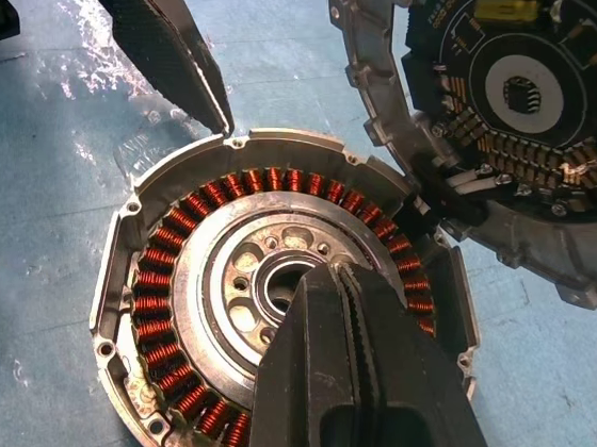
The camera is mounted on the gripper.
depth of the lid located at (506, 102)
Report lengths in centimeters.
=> 8.4 centimeters
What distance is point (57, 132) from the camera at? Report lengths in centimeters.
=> 13.8 centimeters
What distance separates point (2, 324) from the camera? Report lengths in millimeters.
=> 107 millimeters
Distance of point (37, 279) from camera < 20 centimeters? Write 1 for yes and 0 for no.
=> 1
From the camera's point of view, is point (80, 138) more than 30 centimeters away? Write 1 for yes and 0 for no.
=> 0
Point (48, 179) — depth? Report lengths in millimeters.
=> 129 millimeters
